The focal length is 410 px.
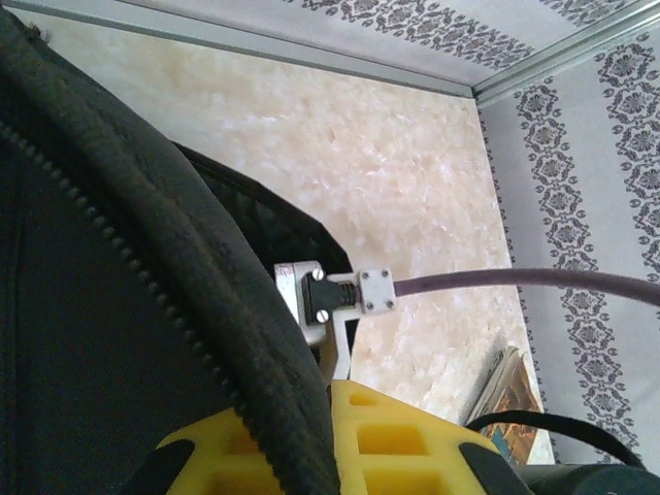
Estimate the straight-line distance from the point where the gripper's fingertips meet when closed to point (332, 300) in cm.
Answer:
9.1

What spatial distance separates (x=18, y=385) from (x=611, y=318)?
0.795m

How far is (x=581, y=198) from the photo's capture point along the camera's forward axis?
2.244 ft

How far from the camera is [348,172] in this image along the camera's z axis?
0.491m

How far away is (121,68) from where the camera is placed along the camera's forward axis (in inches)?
13.44

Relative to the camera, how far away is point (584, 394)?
71.7 centimetres

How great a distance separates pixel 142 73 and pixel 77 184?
1.172 feet

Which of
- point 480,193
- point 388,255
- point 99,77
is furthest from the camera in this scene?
point 480,193

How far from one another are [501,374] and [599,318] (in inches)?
9.32

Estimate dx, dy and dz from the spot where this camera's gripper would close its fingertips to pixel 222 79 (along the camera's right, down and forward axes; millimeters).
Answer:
(-101, -204, 307)

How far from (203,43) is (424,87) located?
376mm

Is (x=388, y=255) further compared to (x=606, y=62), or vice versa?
(x=606, y=62)

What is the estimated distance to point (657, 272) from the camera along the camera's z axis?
24.38 inches

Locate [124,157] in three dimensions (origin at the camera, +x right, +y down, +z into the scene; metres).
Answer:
(-0.026, -0.012, 0.053)

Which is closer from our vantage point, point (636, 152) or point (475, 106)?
point (636, 152)

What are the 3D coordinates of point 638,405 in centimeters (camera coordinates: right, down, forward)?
(51.9, 25.5, 66.0)

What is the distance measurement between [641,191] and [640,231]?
0.062 m

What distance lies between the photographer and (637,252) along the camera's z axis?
634 mm

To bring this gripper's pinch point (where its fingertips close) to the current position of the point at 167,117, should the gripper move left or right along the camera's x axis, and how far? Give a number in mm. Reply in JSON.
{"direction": "left", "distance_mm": 140}

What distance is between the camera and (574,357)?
72.1cm

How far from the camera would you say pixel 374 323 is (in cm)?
47.9

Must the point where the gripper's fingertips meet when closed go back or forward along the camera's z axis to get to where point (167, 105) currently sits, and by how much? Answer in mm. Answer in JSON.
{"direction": "forward", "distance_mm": 268}

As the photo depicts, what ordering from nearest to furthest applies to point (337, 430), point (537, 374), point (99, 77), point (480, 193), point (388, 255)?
point (337, 430), point (99, 77), point (388, 255), point (480, 193), point (537, 374)

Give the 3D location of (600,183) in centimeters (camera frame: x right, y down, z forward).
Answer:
(45.7, -11.2, 66.0)

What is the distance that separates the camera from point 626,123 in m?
0.624

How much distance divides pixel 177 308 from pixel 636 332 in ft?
2.639

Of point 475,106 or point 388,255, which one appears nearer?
point 388,255
